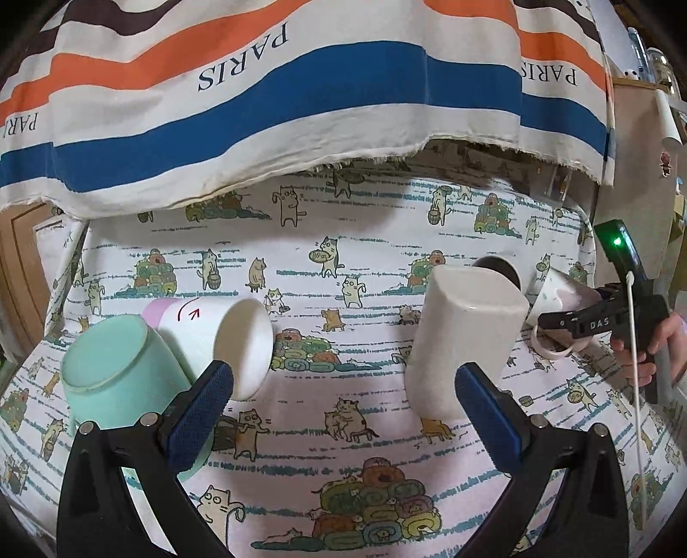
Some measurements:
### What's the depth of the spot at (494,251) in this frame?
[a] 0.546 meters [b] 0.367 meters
[b] 0.367 meters

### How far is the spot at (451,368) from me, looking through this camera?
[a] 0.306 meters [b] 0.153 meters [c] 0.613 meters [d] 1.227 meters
[b] 0.153 meters

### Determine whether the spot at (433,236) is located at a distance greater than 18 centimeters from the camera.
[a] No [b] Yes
[b] Yes

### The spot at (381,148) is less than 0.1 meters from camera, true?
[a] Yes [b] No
[b] No

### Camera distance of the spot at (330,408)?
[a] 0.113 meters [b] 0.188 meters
[b] 0.188 meters

